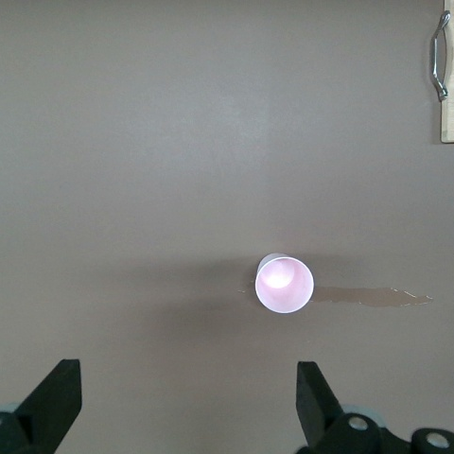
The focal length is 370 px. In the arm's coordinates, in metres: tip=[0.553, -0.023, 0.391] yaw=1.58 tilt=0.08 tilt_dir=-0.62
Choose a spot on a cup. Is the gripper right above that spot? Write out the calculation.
Cup: at (283, 281)
Where the gripper would land: (219, 232)
Gap right in the image: about 0.097 m
Gap up in the image: about -0.077 m
Image right, in the arm's axes = (cos(yaw), sin(yaw)) = (cos(1.58), sin(1.58)) = (-0.009, 1.000)
Image up, in the arm's axes = (-sin(yaw), cos(yaw)) = (-1.000, -0.009)
Move = gap right * image right + gap up * image up = 0.097 * (-0.009, 1.000) + (-0.077) * (-1.000, -0.009) = (0.076, 0.098) m
Target = tip + move = (0.553, -0.023) + (0.076, 0.098) = (0.629, 0.075) m
Length of the move = sqrt(0.076^2 + 0.098^2) = 0.124 m
Lined up (within 0.02 m)? 0.124 >= 0.02, so no
